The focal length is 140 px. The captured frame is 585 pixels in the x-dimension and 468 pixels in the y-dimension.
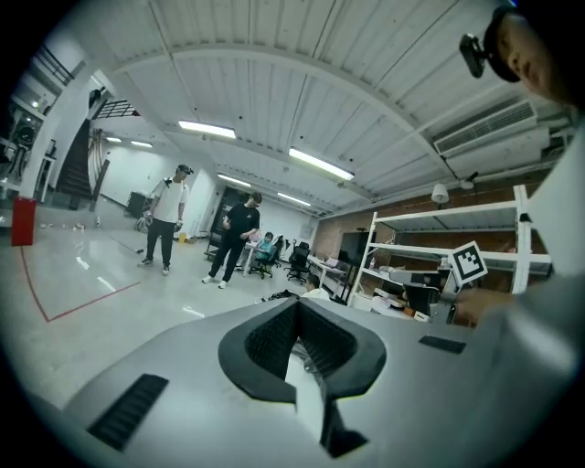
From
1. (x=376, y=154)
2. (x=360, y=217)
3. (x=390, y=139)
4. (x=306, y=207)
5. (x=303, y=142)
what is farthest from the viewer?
(x=306, y=207)

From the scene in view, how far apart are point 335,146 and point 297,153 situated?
708 millimetres

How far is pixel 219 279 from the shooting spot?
7.769 feet

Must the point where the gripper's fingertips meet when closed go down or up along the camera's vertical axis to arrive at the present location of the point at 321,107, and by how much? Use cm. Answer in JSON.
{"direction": "up", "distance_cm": 176.1}

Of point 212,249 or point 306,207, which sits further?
point 306,207

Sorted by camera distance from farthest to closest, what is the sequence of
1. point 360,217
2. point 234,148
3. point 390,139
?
point 360,217 > point 234,148 > point 390,139

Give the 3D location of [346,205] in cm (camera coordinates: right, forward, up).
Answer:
(183.0, 478.4, 97.6)

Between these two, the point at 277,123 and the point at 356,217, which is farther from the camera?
the point at 356,217

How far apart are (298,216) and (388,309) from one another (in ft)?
14.848

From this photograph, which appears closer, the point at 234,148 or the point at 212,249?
the point at 234,148

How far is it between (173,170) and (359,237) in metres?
5.558

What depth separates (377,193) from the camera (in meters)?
3.218

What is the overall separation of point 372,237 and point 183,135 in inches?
203.52

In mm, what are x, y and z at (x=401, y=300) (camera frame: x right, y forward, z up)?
(1657, 1734, -1074)

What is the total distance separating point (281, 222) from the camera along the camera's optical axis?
5406 mm

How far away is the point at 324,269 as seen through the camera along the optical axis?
329.3 cm

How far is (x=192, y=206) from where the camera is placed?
12.570 feet

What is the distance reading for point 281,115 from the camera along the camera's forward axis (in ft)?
5.969

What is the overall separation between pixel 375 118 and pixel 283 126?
147.7 centimetres

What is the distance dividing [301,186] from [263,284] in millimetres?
3264

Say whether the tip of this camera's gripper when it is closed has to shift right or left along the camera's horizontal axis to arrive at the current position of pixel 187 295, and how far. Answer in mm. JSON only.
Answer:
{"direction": "left", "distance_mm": 1455}

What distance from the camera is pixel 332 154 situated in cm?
242.4

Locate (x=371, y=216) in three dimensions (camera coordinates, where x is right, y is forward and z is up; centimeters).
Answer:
(193.0, 328.0, 41.0)

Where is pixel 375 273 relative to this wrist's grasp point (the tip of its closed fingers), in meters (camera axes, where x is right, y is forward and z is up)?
(1.135, 1.692, -0.551)

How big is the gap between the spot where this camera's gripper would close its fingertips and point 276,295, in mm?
2351

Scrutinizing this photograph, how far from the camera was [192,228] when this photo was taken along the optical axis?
4.200 meters

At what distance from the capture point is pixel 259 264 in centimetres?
360.0
